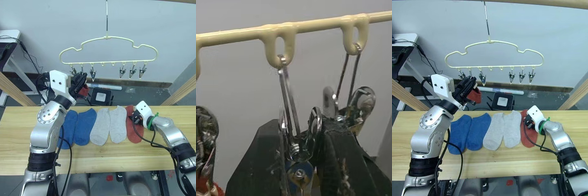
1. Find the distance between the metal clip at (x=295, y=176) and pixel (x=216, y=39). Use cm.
6cm
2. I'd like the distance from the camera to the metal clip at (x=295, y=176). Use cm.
10cm
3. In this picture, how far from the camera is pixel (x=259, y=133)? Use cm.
9cm
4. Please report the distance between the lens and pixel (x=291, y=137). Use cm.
10cm
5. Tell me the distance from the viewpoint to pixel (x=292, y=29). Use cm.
10cm
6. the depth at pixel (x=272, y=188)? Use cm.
6cm
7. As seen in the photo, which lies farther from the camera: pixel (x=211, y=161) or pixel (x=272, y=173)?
Pixel (x=211, y=161)
